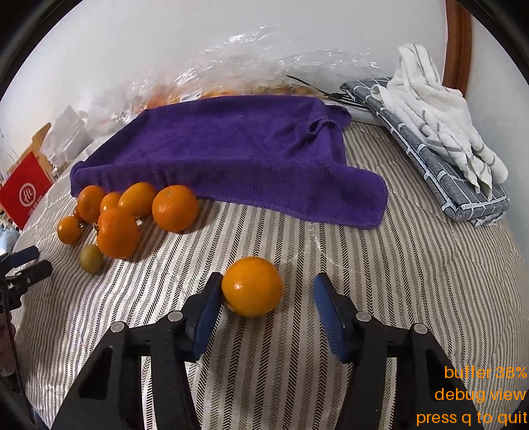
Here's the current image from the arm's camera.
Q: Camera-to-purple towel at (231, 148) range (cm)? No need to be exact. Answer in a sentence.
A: Seen from the camera, the purple towel at (231, 148) lies at a depth of 22 cm.
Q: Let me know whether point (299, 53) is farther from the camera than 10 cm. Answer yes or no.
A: yes
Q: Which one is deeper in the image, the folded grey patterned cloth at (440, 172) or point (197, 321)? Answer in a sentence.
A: Of point (197, 321) and the folded grey patterned cloth at (440, 172), the camera is farther from the folded grey patterned cloth at (440, 172).
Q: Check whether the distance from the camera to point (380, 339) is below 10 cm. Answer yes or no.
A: yes
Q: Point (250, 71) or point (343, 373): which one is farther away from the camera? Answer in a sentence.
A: From the camera's viewpoint, the farther of point (250, 71) and point (343, 373) is point (250, 71).
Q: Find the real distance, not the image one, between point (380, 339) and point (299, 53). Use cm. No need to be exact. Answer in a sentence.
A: In the real scene, point (380, 339) and point (299, 53) are separated by 41 cm, point to point.
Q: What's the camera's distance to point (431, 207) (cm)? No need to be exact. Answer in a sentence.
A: Seen from the camera, point (431, 207) lies at a depth of 16 cm.
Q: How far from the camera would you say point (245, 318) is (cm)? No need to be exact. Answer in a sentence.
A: By my estimate, point (245, 318) is 11 cm from the camera.
